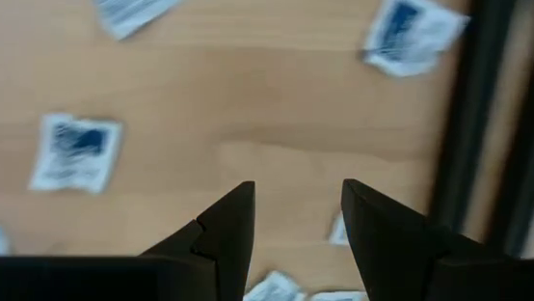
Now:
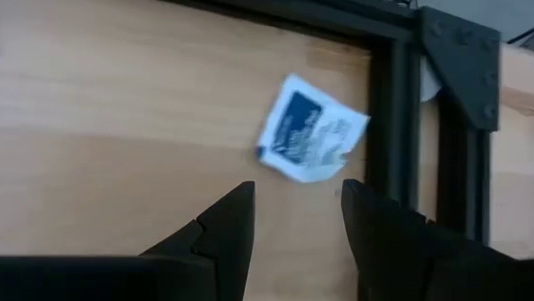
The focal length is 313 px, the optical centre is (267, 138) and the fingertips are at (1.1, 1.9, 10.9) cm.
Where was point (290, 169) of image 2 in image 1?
[388, 66]
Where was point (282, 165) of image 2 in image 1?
[382, 63]
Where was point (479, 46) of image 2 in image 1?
out of view
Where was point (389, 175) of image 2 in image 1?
[477, 68]
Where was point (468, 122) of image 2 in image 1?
out of view
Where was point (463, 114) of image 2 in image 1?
out of view
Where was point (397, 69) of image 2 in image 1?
out of view
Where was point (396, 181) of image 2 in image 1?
[482, 72]
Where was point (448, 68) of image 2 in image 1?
out of view
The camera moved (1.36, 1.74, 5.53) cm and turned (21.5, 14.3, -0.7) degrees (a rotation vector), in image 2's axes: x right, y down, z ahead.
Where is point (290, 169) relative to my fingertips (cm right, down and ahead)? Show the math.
Match in image 1: (388, 66)
Lens distortion: small
With the camera's turn undone = (388, 66) rotated by (-21.5, -14.3, 0.7) degrees = (303, 187)
Disparity in y = 187 - 169 = 18 px
Pixels from centre = 187 - 138 = 49 px
Depth = (focal length × move down - pixels from centre × move ahead) / disparity = (313 × 1.74 - 49 × 5.53) / 18 = (544.62 - 270.97) / 18 = 273.65 / 18 = 15.2 cm
Right of the camera = (x - centre x) × depth / focal length = (290 - 267) × 15.2 / 313 = 1.1 cm
Down from the camera = (y - centre y) × depth / focal length = (169 - 138) × 15.2 / 313 = 1.5 cm
From the fingertips = (right, down, depth) - fingertips = (1.1, 1.5, 15.2) - (1.1, 1.9, 10.9) = (0.0, -0.4, 4.3) cm
Between the fingers? no
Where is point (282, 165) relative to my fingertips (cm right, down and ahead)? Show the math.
Match in image 1: (382, 63)
Lens distortion: small
With the camera's turn undone = (382, 63) rotated by (-21.5, -14.3, 0.7) degrees = (297, 184)
Disparity in y = 184 - 165 = 19 px
Pixels from centre = 184 - 138 = 46 px
Depth = (focal length × move down - pixels from centre × move ahead) / disparity = (313 × 1.74 - 46 × 5.53) / 19 = (544.62 - 254.38) / 19 = 290.24 / 19 = 15.3 cm
Right of the camera = (x - centre x) × depth / focal length = (282 - 267) × 15.3 / 313 = 0.7 cm
Down from the camera = (y - centre y) × depth / focal length = (165 - 138) × 15.3 / 313 = 1.3 cm
From the fingertips = (right, down, depth) - fingertips = (0.7, 1.3, 15.3) - (1.1, 1.9, 10.9) = (-0.4, -0.6, 4.4) cm
Between the fingers? no
